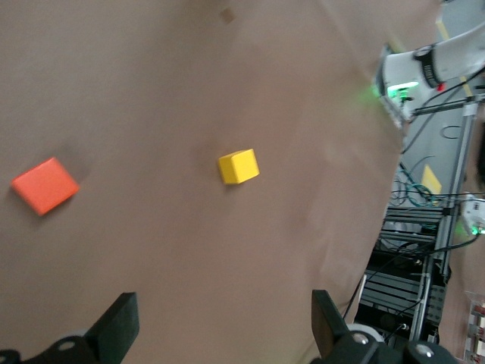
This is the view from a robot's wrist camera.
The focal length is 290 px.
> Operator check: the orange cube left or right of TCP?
left
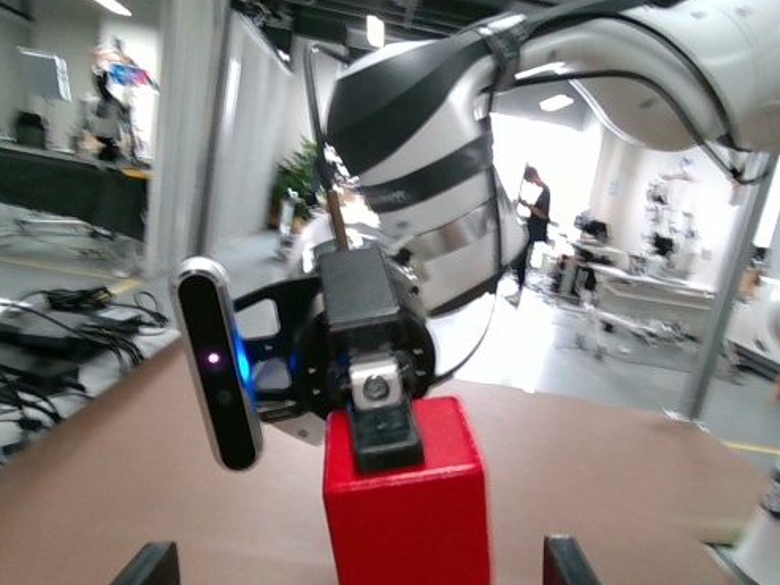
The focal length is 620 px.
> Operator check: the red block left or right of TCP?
right
